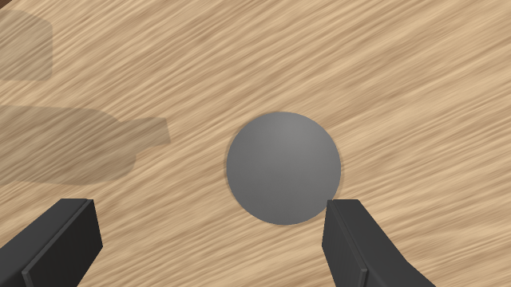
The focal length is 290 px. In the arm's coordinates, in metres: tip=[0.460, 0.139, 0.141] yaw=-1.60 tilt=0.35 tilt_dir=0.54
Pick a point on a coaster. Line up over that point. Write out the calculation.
Coaster: at (283, 168)
Where the gripper would land: (266, 161)
Offset right in the picture ≈ 0.014 m
Offset up in the picture ≈ -0.006 m
Picture right, in the arm's axes = (cos(yaw), sin(yaw)) = (cos(-1.60), sin(-1.60)) = (-0.029, -1.000)
Picture up, in the arm's axes = (-sin(yaw), cos(yaw)) = (1.000, -0.029)
Move = offset right × picture right + offset up × picture up = 0.014 × (-0.029, -1.000) + (-0.006) × (1.000, -0.029) = (-0.006, -0.014) m
New position = tip + move = (0.460, 0.139) + (-0.006, -0.014) = (0.454, 0.125) m
Length of the move = √((-0.006)² + (-0.014)²) = 0.015 m
Lined up already (within 0.02 m)? 0.015 < 0.02, so yes
